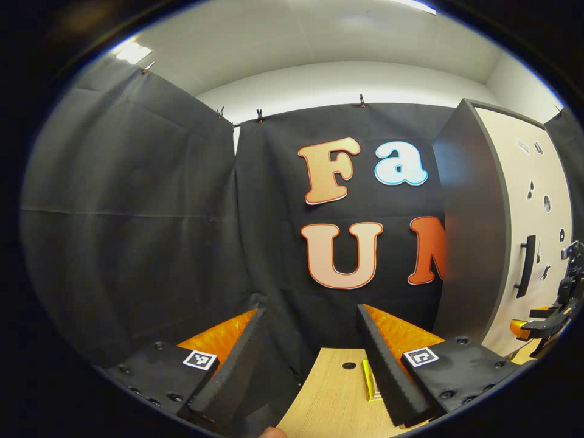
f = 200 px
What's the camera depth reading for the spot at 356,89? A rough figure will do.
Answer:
Roughly 1.18 m.
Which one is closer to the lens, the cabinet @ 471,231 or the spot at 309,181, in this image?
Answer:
The cabinet @ 471,231.
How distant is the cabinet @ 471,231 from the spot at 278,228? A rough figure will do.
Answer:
I'd say 0.77 m.
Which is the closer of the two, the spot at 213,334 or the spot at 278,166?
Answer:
The spot at 213,334 is closer to the camera.
